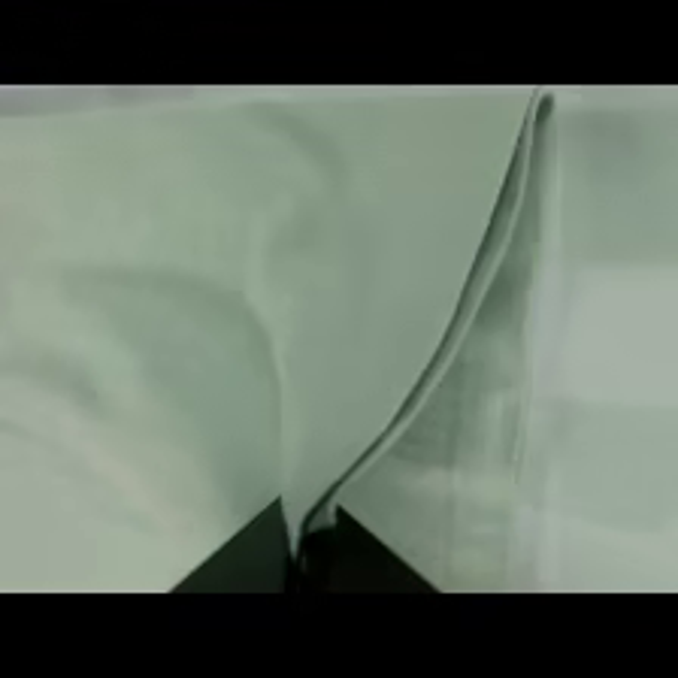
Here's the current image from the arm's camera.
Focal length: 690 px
From the camera's point of view, is the point at [334, 540] or the point at [546, 385] farther away? Answer: the point at [546, 385]
From the camera's point of view, is the point at [358, 549] or the point at [649, 325] farther away? Answer: the point at [649, 325]
The point at [655, 295]: more than 100 mm from the lens or not? Answer: yes
what depth is the point at [664, 355] at
In mm, please. Answer: 189 mm
I need to know: is the point at [655, 485] over 400 mm from the camera? Answer: no
